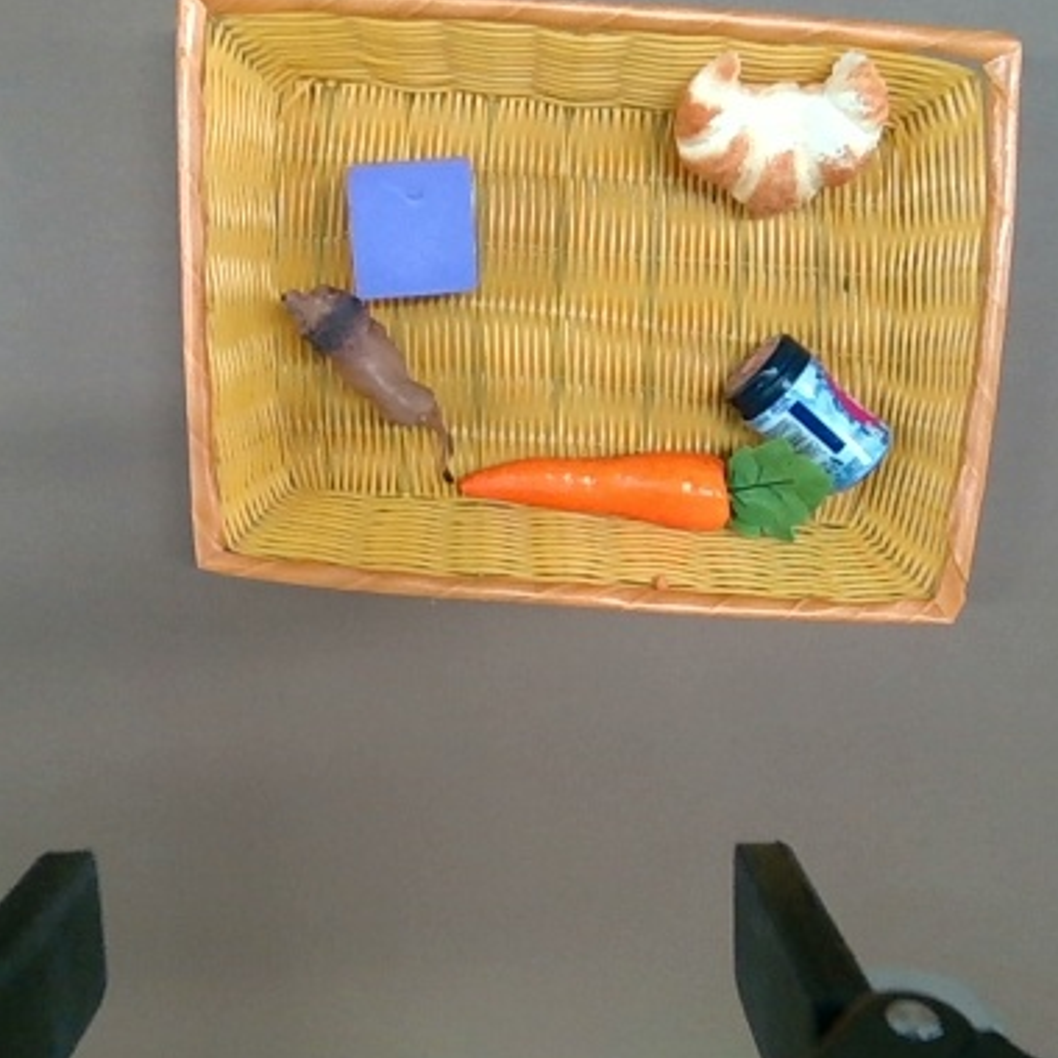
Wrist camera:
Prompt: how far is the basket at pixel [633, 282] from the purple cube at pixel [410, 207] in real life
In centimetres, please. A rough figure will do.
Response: 13 cm

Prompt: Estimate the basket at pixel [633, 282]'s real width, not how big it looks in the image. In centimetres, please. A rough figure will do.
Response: 39 cm

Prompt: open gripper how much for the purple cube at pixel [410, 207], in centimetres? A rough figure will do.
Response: 6 cm

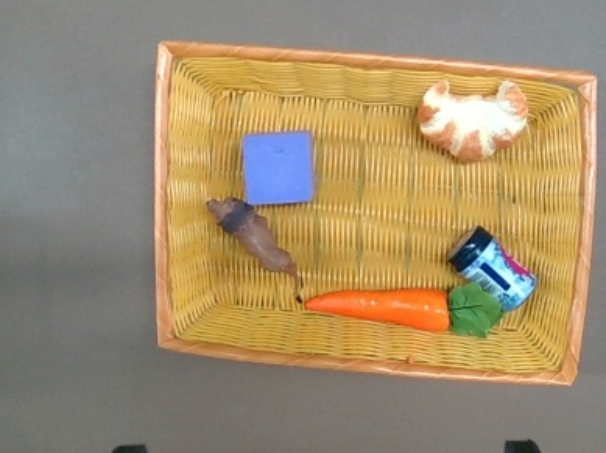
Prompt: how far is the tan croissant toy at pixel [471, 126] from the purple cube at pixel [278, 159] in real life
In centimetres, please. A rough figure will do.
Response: 18 cm

